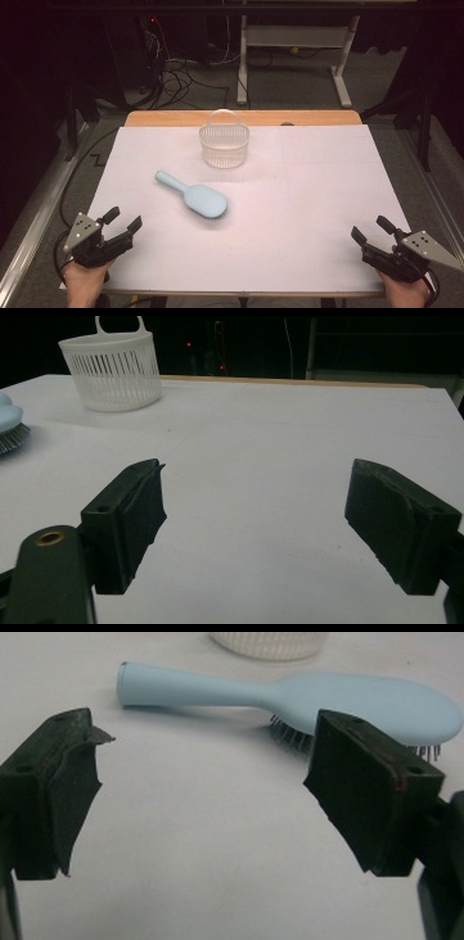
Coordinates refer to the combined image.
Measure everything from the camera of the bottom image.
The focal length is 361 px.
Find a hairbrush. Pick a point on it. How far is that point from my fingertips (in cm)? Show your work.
Where the fingertips would meet: at (201, 742), depth ≈ 10.8 cm
Hairbrush: at (297, 702), depth ≈ 22.9 cm
Forward = object depth − fingertip depth = 22.9 − 10.8 = 12.1 cm
Right of the fingertips ≈ 6.6 cm
Down from the fingertips ≈ -3.1 cm
Total distance = √(forward² + right² + down²) = √(12.1² + 6.6² + (-3.1)²) = 14.1 cm
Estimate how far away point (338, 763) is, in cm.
9.7
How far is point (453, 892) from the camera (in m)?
0.067
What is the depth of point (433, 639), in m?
0.461
